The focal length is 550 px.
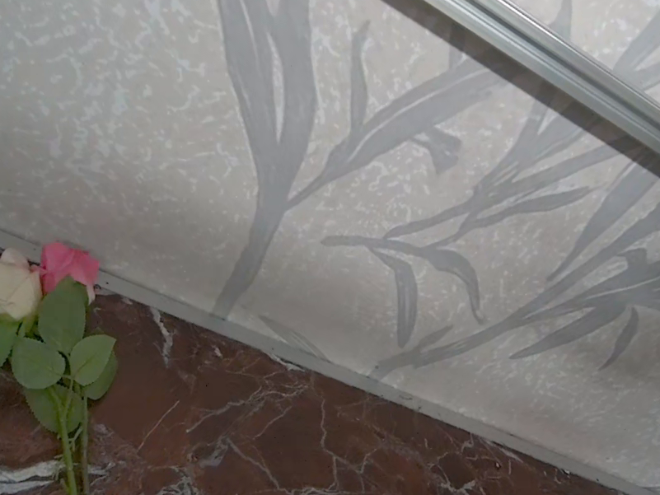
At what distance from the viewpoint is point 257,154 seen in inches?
20.34

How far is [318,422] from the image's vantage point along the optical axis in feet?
1.90

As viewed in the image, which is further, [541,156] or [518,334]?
[518,334]

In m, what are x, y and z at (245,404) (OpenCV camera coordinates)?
(-0.082, 0.142, 0.547)

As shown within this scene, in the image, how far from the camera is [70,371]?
1.517 ft

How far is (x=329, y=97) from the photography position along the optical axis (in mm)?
486

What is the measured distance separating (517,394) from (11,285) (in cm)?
57.8

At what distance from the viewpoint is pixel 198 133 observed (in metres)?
0.50

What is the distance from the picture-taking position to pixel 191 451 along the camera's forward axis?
48.6 centimetres

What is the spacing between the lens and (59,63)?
1.516 feet

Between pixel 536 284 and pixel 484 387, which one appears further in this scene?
pixel 484 387

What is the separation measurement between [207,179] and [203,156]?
0.079ft

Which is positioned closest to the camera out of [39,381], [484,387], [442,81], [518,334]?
[39,381]

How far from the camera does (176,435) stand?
49.0 cm

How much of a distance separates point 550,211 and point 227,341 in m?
0.35

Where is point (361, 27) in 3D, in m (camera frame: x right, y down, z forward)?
(0.026, -0.171, 0.450)

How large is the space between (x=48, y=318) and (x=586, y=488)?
665 mm

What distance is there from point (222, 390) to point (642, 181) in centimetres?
45.1

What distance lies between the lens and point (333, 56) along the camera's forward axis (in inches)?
18.23

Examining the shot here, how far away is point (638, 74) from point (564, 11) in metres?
0.09

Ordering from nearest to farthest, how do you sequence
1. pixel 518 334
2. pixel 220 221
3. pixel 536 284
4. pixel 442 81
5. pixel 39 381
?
pixel 39 381 → pixel 442 81 → pixel 220 221 → pixel 536 284 → pixel 518 334

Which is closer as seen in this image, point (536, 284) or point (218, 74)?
point (218, 74)

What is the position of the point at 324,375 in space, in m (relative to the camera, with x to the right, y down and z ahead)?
(-0.007, 0.137, 0.651)
